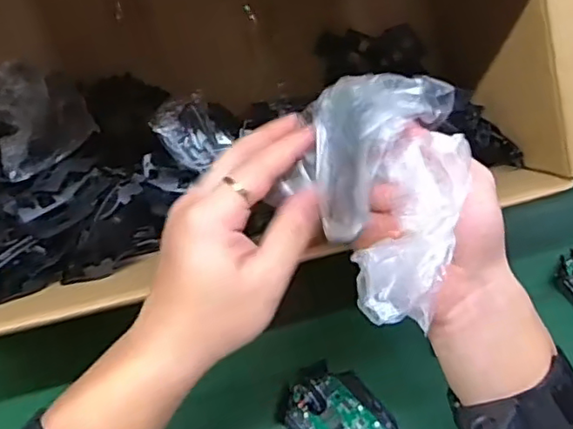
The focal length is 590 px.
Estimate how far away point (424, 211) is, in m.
0.284
